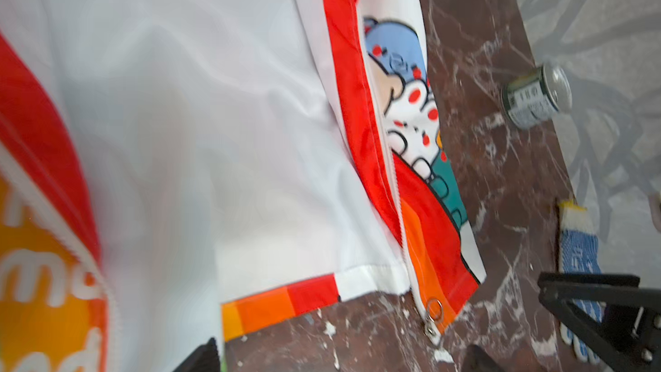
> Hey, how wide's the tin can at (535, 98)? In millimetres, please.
about 66 millimetres
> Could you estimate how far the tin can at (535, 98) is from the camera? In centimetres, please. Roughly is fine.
about 42 centimetres
